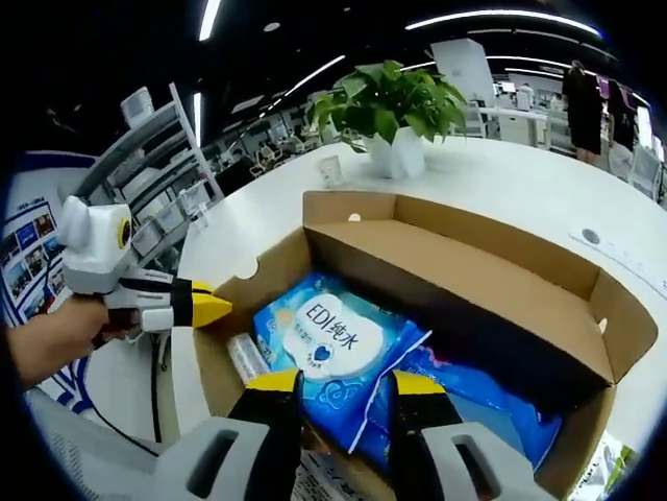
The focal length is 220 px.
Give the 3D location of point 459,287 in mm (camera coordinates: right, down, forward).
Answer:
(67, 11, 116)

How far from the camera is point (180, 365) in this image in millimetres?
248

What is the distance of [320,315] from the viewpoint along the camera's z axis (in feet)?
0.68

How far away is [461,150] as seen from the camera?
23.22 inches

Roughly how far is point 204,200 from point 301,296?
6.545 feet

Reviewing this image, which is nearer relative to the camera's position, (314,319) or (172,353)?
(314,319)

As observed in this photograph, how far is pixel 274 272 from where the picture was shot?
0.744 feet

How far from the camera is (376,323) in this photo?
17.1cm

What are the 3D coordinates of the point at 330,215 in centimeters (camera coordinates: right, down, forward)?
(-1.5, -6.2, 25.2)

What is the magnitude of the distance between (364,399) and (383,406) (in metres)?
0.02

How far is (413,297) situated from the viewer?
142mm

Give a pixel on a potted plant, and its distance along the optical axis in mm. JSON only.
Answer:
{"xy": [391, 104], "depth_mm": 355}

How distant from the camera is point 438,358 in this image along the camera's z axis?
12.0cm

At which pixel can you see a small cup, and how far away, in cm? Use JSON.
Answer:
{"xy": [330, 169], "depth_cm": 56.0}

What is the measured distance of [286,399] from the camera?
0.248 ft

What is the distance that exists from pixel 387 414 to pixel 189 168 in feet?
9.10

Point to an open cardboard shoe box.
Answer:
(474, 273)

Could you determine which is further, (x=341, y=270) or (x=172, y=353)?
(x=172, y=353)

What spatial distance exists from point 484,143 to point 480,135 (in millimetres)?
2302

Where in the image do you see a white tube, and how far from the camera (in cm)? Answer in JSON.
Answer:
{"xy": [246, 357], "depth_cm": 17.8}

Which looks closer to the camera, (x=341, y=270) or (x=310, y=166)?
(x=341, y=270)
